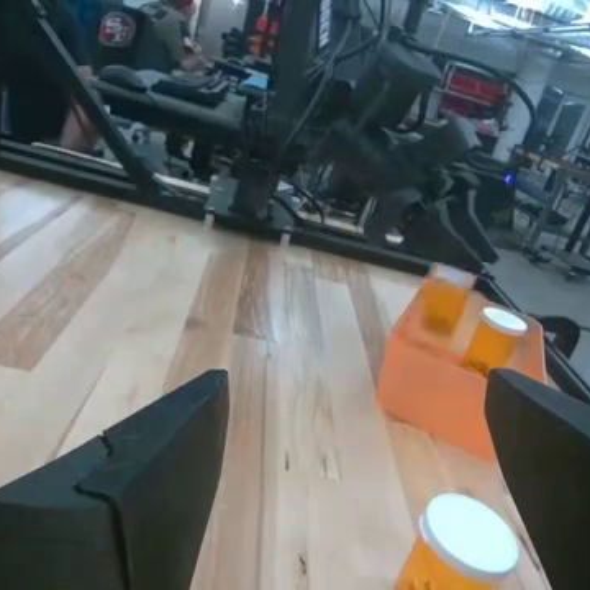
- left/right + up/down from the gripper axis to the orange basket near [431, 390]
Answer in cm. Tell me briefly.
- It's 8.8 cm to the right and 16.3 cm down.
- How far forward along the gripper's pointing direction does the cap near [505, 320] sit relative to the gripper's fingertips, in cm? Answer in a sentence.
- Along the gripper's pointing direction, the cap near [505, 320] lies ahead of the fingertips by 38.2 cm.
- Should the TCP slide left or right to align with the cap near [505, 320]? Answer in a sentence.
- With respect to the fingers, the cap near [505, 320] is located on the right.
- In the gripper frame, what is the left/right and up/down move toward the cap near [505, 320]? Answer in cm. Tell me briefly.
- It's 18.3 cm to the right and 14.8 cm down.
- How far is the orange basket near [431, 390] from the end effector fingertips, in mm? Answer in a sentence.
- The straight-line distance between the gripper tips and the orange basket near [431, 390] is 332 mm.
